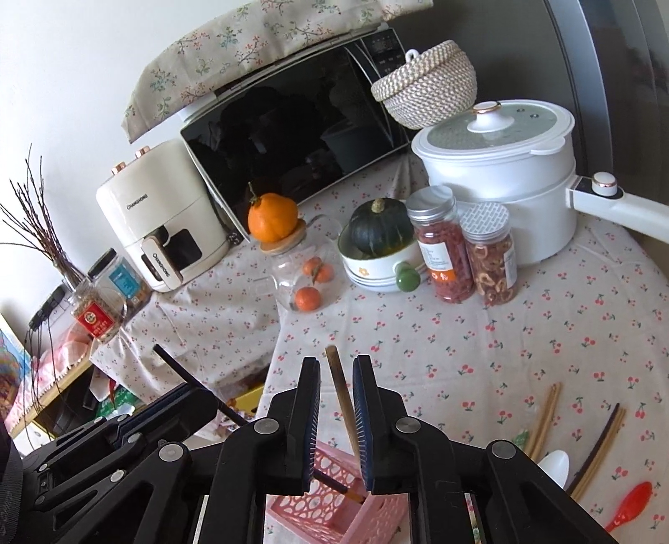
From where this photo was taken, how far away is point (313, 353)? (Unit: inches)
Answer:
17.6in
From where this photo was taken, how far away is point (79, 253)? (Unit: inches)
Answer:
27.8in
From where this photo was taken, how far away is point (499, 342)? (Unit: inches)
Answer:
12.7in
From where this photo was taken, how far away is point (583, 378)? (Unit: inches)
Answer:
9.2in
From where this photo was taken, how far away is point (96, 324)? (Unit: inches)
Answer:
22.4in
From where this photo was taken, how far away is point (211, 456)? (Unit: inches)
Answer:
2.5in
